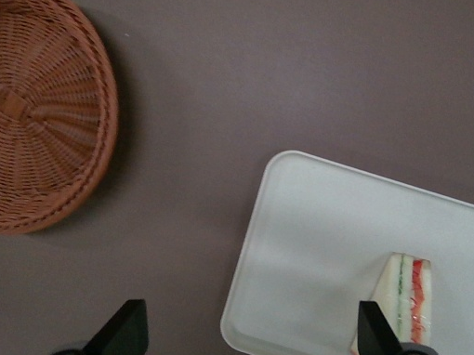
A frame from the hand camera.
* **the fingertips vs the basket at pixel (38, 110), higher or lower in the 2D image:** Lower
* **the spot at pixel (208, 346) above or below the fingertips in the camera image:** Below
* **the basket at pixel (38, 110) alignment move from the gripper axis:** 0.280 metres to the left / 0.102 metres up
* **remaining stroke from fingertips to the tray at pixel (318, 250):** 0.273 metres
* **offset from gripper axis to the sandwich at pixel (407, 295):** 0.154 metres to the right / 0.105 metres down
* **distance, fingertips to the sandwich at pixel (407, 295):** 0.291 metres
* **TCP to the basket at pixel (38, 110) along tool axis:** 0.290 metres
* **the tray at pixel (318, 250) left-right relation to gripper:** Right
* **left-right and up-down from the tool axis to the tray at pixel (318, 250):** 0.058 metres to the right / 0.068 metres down
